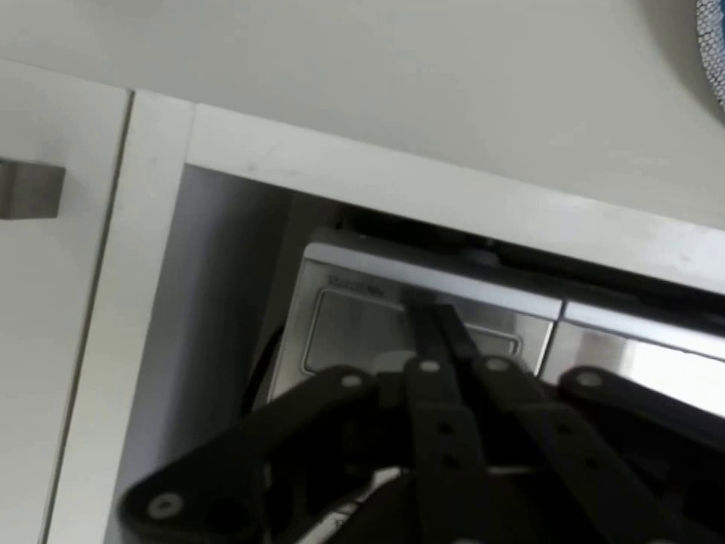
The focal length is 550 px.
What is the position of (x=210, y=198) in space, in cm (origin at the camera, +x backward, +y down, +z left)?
(-21.0, -2.8, 5.9)

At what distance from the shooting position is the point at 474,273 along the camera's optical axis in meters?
0.189

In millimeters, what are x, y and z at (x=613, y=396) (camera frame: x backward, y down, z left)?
(-116, 25, -51)

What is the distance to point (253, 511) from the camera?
0.084 meters

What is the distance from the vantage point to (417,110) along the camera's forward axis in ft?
1.732

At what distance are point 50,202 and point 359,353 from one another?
0.109 m

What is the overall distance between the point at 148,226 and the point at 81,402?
62 millimetres

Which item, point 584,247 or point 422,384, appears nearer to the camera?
point 422,384

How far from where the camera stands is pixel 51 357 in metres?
0.173

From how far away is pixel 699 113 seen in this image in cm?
54.0

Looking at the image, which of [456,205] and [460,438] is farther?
[456,205]

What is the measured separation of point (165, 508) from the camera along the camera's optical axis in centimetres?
8.1

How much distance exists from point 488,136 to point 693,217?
0.702 feet

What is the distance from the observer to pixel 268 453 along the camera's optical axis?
9.4 centimetres

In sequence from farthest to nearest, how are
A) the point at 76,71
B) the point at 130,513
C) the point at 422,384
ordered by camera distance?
the point at 76,71, the point at 422,384, the point at 130,513

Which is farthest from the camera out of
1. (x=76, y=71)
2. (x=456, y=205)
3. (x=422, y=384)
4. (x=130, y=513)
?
(x=76, y=71)

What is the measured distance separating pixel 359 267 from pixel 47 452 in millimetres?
121

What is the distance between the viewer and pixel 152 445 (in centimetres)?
21.5

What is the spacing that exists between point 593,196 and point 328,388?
19.67 inches

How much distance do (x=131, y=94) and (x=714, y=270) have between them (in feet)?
0.610

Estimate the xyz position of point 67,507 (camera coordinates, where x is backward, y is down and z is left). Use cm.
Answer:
(-17.7, 7.8, 9.8)

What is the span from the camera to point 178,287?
197 mm

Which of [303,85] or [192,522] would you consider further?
[303,85]
